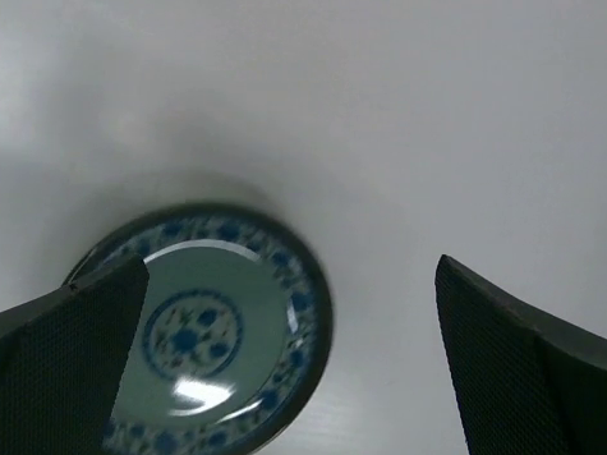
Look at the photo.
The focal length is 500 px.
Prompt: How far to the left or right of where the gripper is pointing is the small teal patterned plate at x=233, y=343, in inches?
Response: left by 1.4 inches

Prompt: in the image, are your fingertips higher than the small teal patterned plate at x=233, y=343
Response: yes

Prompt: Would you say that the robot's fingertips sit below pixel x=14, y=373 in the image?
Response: no

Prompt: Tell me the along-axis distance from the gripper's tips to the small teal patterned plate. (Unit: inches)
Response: 1.4 inches

